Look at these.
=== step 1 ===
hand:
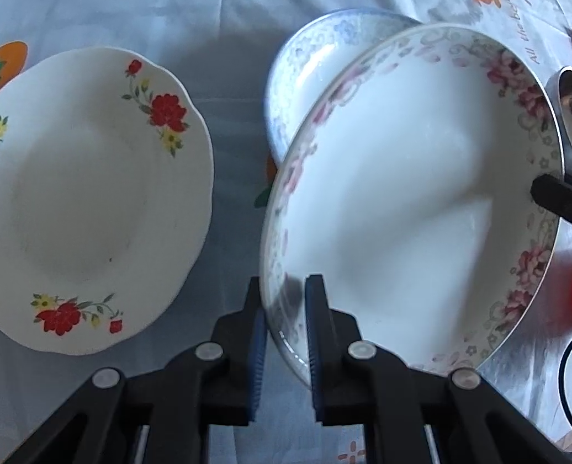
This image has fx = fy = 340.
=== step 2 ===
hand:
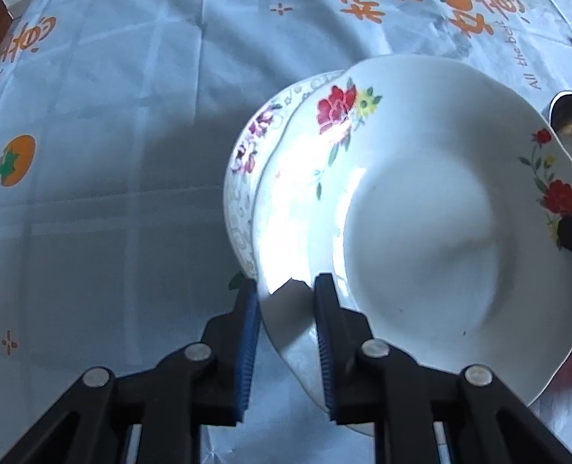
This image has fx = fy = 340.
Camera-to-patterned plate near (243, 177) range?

about 197 millimeters

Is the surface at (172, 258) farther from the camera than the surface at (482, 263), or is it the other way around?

the surface at (172, 258)

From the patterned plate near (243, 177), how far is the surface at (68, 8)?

about 358 millimeters

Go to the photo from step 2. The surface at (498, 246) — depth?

about 151 millimeters

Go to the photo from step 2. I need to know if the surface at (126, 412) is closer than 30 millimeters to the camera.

no

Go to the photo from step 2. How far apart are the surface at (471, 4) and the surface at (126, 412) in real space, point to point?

about 452 millimeters

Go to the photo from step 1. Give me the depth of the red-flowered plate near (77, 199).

about 173 millimeters

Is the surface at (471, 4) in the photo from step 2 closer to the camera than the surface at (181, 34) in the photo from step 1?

no

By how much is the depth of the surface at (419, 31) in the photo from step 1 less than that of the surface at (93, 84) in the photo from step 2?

153 millimeters

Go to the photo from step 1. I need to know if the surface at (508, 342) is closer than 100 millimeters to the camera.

no

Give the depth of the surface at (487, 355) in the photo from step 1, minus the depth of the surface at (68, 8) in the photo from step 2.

-133 millimeters

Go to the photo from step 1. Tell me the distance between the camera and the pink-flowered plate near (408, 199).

about 142 millimeters

